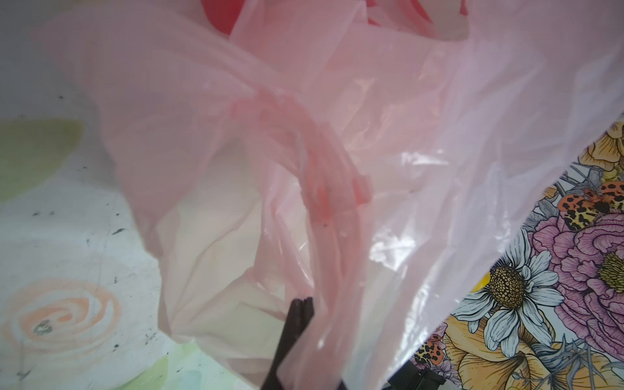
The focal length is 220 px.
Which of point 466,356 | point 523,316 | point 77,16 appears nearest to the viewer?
point 77,16

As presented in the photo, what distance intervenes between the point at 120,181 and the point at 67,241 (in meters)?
0.04

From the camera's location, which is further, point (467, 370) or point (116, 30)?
point (467, 370)

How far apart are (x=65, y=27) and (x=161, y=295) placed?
134mm

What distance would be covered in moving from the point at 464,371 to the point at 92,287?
0.91 m

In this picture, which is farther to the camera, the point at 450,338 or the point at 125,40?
the point at 450,338

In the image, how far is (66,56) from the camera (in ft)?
0.29

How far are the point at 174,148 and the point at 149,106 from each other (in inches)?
0.82

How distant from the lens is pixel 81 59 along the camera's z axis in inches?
3.56

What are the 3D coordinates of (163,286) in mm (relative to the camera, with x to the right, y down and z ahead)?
(-88, 58, 138)

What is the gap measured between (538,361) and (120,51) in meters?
0.95

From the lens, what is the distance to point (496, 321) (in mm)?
627

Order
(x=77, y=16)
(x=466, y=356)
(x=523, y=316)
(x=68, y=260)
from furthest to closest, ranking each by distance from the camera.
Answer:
(x=466, y=356)
(x=523, y=316)
(x=68, y=260)
(x=77, y=16)

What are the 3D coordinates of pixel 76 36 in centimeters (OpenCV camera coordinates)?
(-9.1, -5.7, 8.8)

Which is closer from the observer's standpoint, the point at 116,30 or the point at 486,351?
the point at 116,30

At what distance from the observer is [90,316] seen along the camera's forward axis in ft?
0.40

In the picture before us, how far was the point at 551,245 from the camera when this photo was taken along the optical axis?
0.59 meters

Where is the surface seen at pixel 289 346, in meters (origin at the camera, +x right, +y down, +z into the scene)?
(-0.004, 0.045, 0.067)

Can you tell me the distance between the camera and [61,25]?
0.09 metres

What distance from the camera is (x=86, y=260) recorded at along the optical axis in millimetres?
112

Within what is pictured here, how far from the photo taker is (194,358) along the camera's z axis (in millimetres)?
173

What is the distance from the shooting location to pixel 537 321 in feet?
1.89

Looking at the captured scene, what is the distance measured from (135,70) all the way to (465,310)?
907mm
